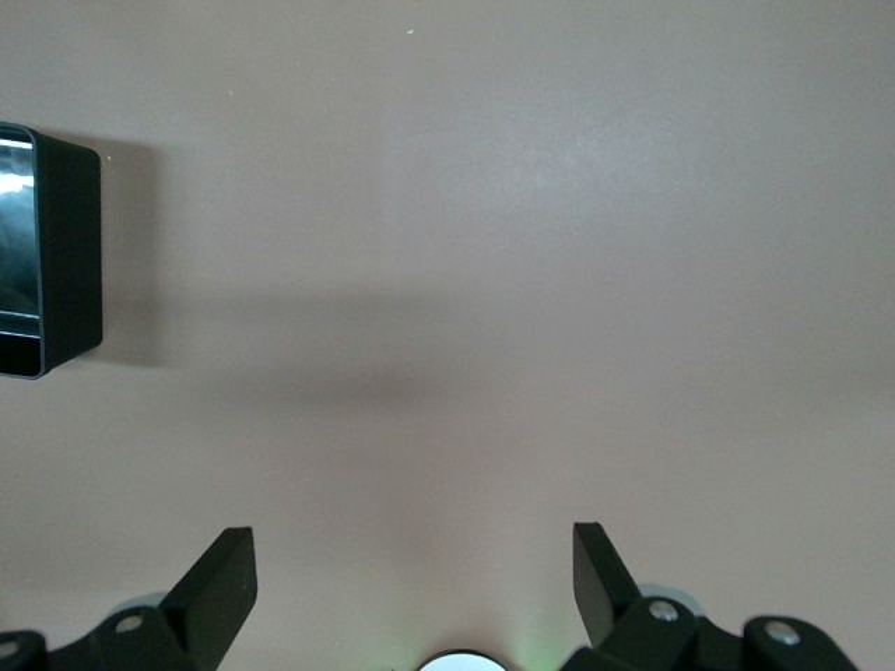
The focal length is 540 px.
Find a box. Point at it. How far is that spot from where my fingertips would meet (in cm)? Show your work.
Where the fingertips would meet: at (415, 534), depth ≈ 16.4 cm
Box: at (63, 259), depth ≈ 53.9 cm
Ahead = object depth - fingertip depth = 53.9 - 16.4 = 37.5 cm
Right of the fingertips ≈ -37.9 cm
Down from the fingertips ≈ -13.9 cm
Distance = sqrt(ahead^2 + right^2 + down^2) = sqrt(37.5^2 + (-37.9)^2 + (-13.9)^2) = 55.1 cm
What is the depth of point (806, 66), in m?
0.538
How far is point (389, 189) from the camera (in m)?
0.581
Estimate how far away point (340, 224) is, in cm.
59.1
